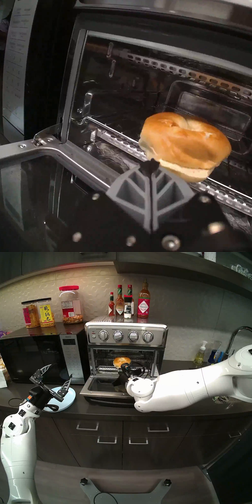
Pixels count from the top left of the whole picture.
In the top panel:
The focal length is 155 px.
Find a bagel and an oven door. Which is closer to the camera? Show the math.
Bagel: at (184, 145), depth ~ 12.7 cm
Oven door: at (13, 156), depth ~ 15.6 cm
Compare the depths: 12.7 < 15.6
Closer to the camera: bagel
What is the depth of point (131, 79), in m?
0.299
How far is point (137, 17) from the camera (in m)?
0.138
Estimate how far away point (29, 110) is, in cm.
20.5
